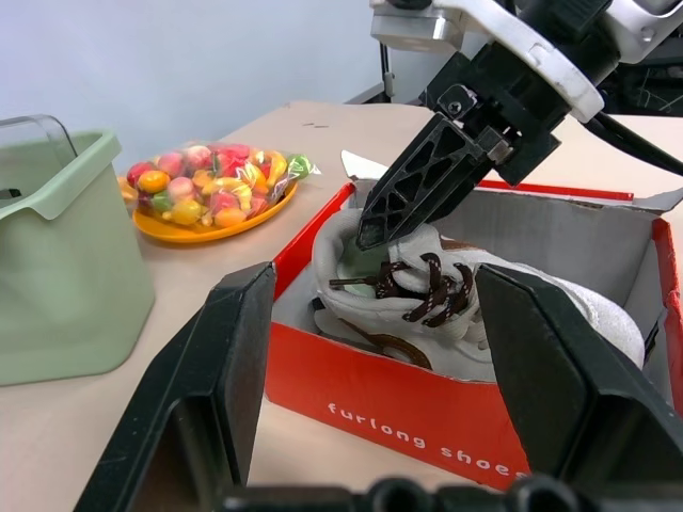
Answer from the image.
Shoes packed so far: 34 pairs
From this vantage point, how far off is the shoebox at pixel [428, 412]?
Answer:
approximately 0.186 m
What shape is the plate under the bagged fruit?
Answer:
The plate is round.
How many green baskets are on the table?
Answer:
One basket
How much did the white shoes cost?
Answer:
The photo doesn't show what the shoes cost, so I can't tell.
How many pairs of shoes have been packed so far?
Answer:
34 pairs
